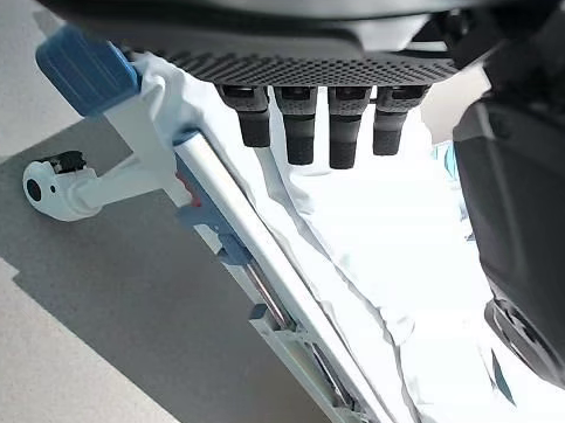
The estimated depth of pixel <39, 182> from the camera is 65.0 centimetres.
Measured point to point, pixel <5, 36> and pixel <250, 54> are 87.5 centimetres apart.
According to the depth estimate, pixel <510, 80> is 5.9 centimetres from the camera.
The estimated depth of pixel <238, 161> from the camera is 30.3 centimetres.
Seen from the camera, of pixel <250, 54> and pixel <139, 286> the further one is pixel <139, 286>.
